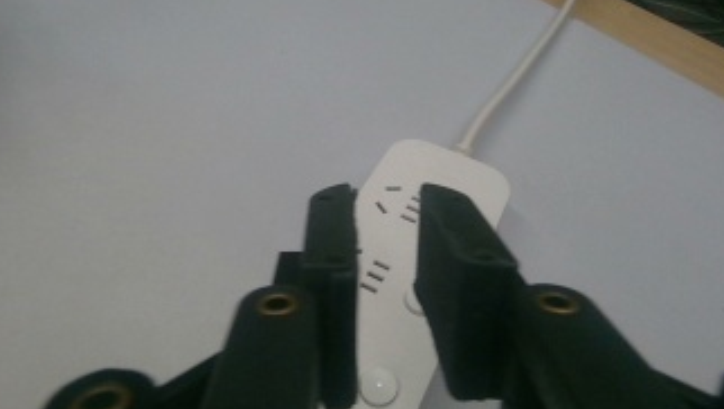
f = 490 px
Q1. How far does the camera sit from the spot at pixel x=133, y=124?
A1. Estimated at 0.305 metres.

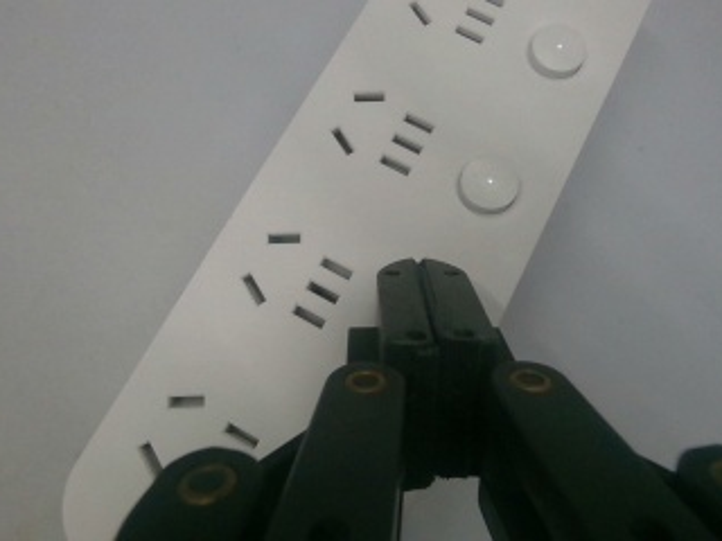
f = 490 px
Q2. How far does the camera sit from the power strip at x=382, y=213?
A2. Estimated at 0.116 metres.

